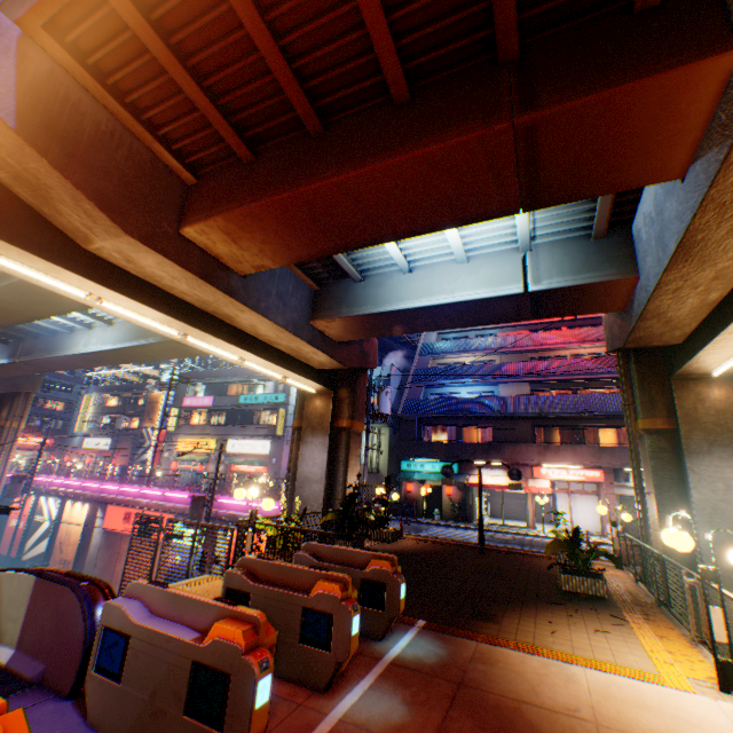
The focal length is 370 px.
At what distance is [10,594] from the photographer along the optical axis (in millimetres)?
4852

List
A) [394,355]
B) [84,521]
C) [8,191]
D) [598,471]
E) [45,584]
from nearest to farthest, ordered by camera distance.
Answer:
1. [45,584]
2. [8,191]
3. [598,471]
4. [84,521]
5. [394,355]

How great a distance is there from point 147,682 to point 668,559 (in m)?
10.2

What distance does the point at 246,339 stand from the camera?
12180 mm

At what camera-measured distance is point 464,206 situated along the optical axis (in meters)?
7.15

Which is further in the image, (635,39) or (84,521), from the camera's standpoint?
(84,521)

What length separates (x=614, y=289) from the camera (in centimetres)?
970

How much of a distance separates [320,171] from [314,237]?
165cm

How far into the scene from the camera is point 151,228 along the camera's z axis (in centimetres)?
779

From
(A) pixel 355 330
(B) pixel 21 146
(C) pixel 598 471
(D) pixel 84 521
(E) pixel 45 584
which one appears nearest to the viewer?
(E) pixel 45 584

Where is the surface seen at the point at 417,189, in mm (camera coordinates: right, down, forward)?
(946, -3284, 6801)

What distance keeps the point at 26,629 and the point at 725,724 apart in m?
8.46

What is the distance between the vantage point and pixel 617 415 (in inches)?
892

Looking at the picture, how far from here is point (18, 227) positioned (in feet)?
22.7

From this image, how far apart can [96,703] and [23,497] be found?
33.4 metres

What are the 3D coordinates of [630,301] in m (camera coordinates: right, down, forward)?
(7.16, -1.75, 9.94)

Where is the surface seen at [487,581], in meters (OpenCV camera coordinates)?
(3.26, 5.79, 9.88)

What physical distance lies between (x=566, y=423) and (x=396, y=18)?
2502 cm

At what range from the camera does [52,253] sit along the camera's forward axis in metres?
7.37

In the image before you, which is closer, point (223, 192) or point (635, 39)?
point (635, 39)

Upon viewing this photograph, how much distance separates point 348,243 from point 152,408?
4763 cm

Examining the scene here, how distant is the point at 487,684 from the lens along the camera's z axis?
4.80m
